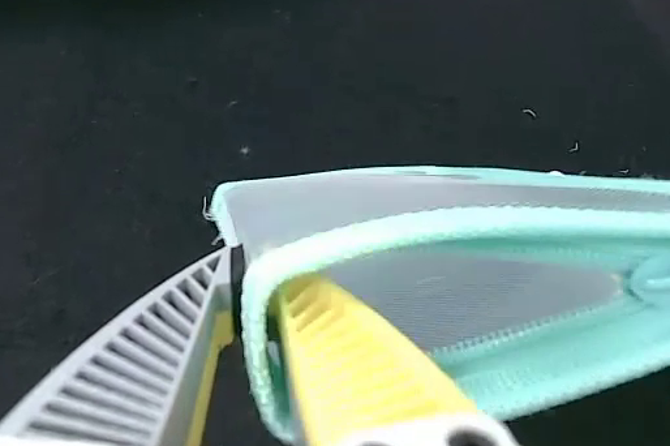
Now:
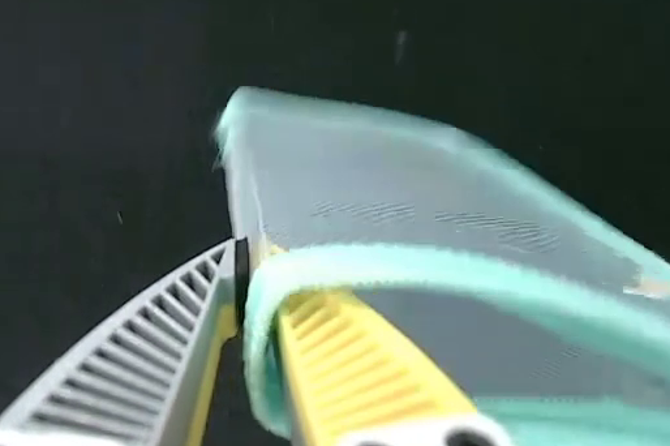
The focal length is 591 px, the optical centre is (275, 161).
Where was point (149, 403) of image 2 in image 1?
on the gripper
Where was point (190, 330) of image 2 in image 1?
on the gripper
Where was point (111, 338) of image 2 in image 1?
on the gripper
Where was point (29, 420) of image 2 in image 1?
on the gripper
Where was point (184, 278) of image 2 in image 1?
on the gripper
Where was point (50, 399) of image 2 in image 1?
on the gripper
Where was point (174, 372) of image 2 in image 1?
on the gripper
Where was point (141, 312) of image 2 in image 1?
on the gripper
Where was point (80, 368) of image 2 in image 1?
on the gripper
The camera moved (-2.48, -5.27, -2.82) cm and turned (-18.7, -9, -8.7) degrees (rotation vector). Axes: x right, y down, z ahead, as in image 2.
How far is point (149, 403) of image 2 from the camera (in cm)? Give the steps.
In image 1: it moves with the camera, so can't triangulate
Estimated depth ~ 8.2 cm
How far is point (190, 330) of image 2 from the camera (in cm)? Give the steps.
In image 1: it moves with the camera, so can't triangulate
Estimated depth ~ 9.9 cm
